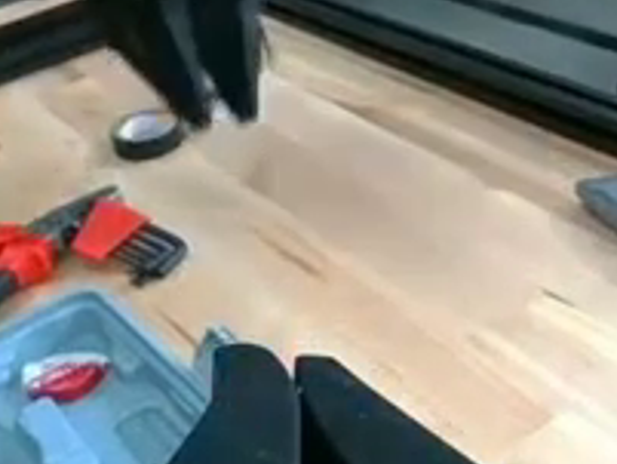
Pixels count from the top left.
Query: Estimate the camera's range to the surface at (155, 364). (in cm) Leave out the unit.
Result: 38.6
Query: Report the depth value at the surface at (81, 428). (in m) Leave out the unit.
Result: 0.362
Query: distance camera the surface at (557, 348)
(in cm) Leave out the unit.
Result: 38.9
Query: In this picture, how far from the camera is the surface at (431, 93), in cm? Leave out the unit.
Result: 59.4
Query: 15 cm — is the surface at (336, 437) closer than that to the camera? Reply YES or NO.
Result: YES.
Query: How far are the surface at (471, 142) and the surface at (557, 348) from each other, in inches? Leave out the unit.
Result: 6.8
